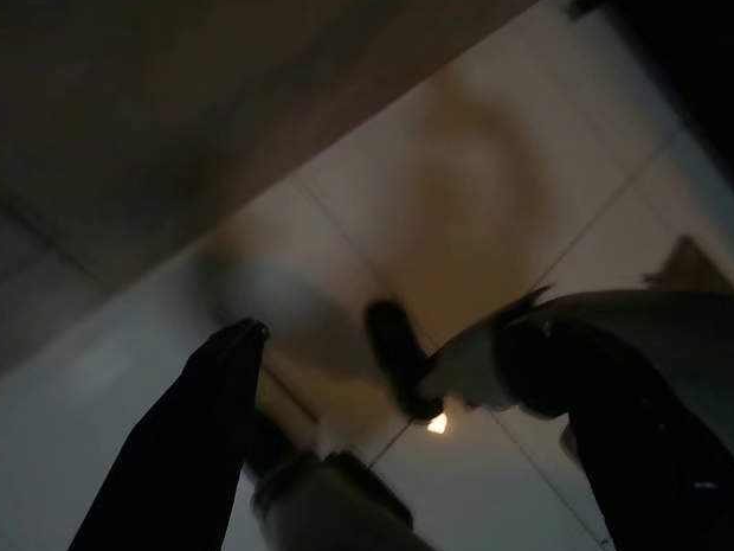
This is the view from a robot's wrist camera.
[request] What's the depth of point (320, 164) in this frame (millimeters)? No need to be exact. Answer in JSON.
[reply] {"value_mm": 727}
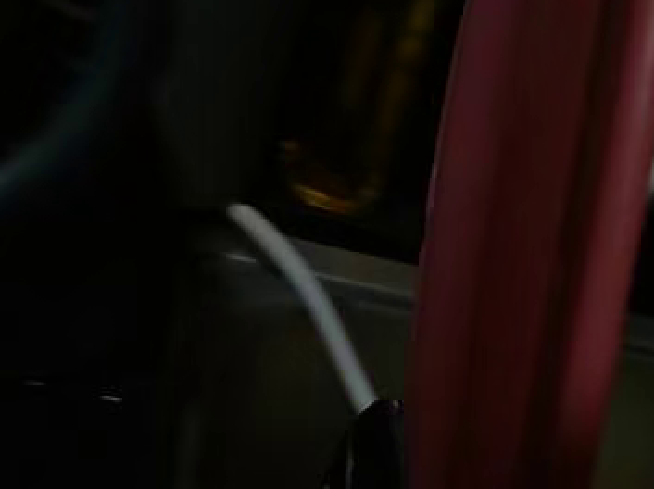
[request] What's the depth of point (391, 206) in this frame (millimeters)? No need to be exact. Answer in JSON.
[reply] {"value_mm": 420}
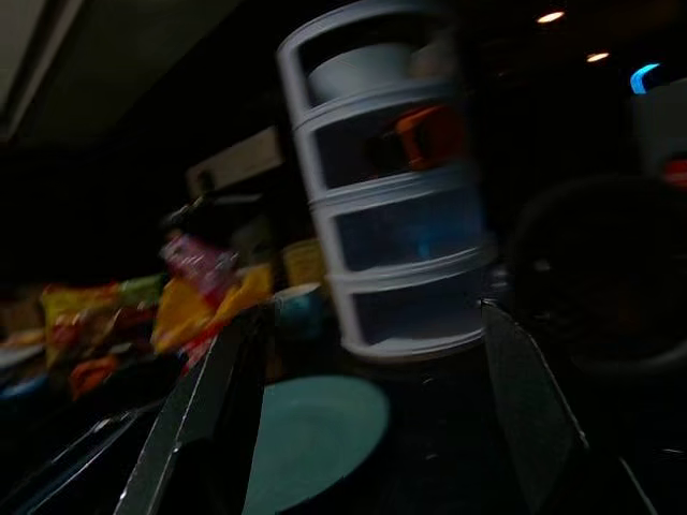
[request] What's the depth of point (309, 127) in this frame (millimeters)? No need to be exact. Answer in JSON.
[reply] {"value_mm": 541}
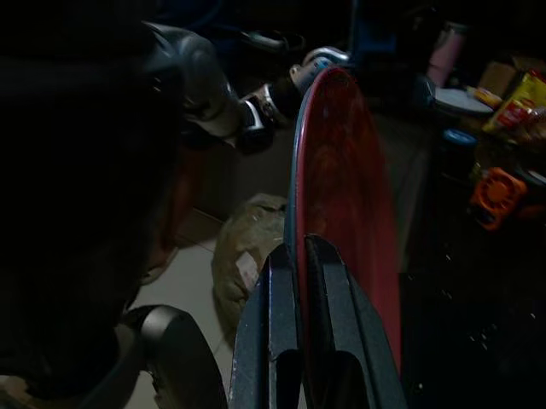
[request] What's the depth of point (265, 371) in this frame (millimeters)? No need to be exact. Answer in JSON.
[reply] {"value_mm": 65}
